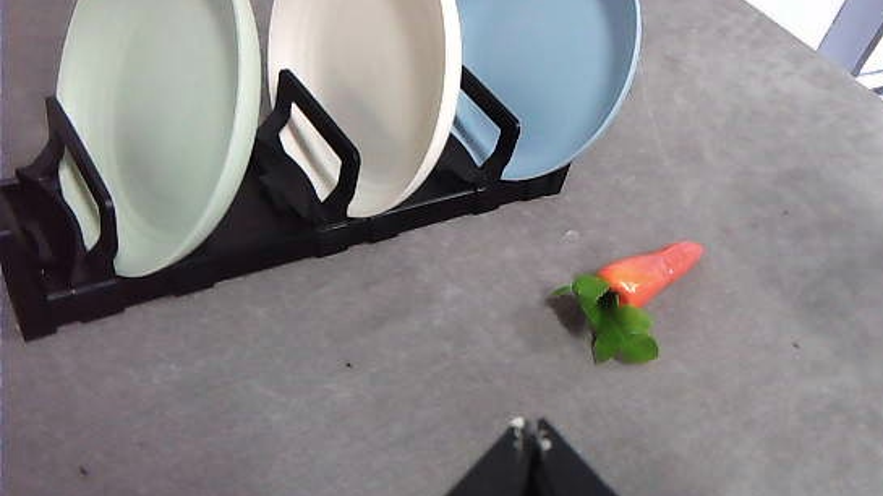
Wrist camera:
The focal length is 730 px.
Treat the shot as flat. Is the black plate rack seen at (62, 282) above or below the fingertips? Above
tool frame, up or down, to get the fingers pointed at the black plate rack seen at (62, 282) Down
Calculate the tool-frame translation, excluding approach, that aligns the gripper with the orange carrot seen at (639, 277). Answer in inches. Right by 3.2 in / down by 4.1 in
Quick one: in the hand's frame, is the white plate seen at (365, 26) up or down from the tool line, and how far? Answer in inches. Up by 2.7 in
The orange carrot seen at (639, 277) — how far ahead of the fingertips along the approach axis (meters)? 0.397 m
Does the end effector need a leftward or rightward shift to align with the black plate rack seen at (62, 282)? Left
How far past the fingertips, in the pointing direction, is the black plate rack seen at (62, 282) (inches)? 10.9 in
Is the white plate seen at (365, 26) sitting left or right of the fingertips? Left
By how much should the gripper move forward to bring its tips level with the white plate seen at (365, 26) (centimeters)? 42.5 cm
